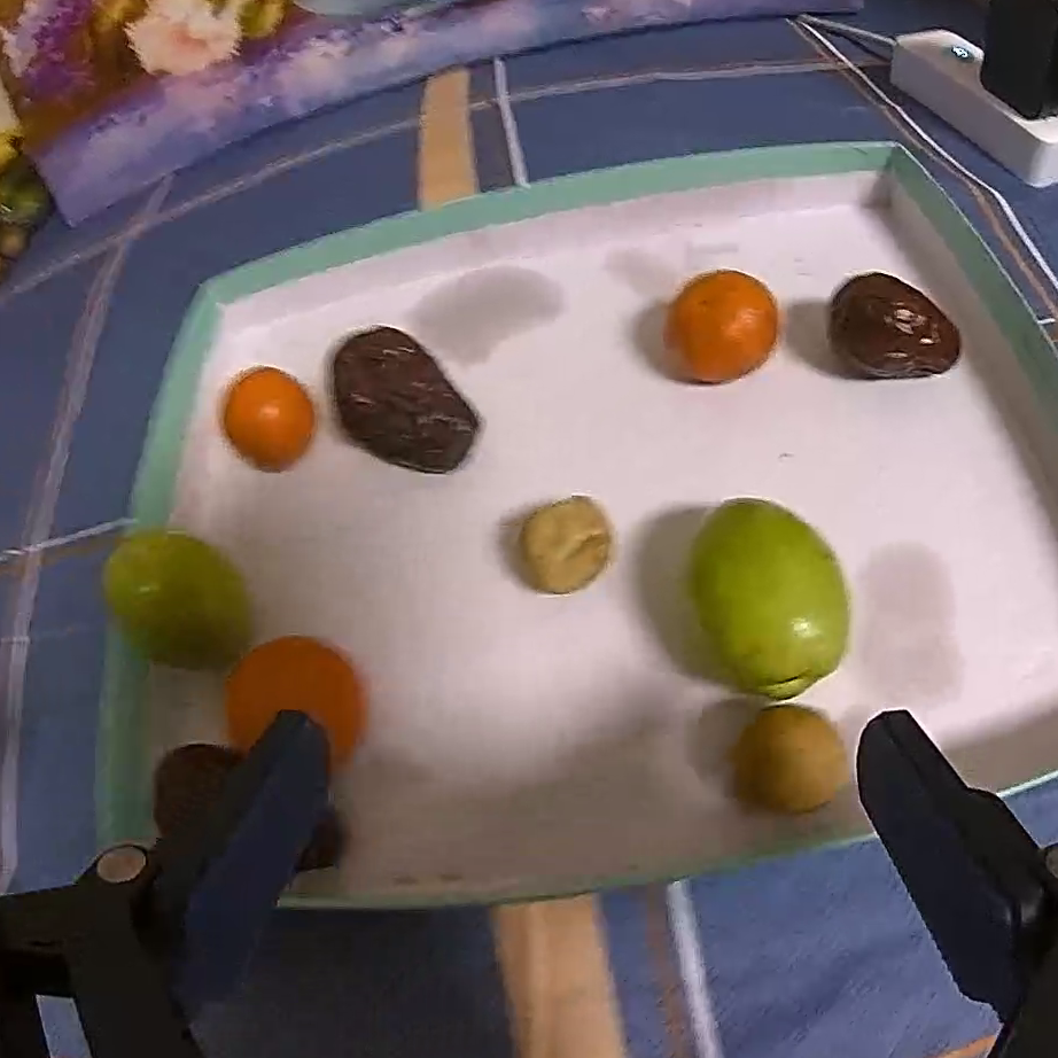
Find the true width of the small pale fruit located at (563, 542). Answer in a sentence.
The true width of the small pale fruit located at (563, 542) is 24 millimetres.
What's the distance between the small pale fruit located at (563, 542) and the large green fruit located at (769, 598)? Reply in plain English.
Straight-line distance, the small pale fruit located at (563, 542) to the large green fruit located at (769, 598): 55 millimetres.
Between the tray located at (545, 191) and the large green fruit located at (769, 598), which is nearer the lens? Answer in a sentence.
Looking at the large green fruit located at (769, 598) and the tray located at (545, 191), what sits nearer the lens is the large green fruit.
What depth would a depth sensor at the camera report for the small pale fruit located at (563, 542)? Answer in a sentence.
The range from the camera to the small pale fruit located at (563, 542) is 178 millimetres.
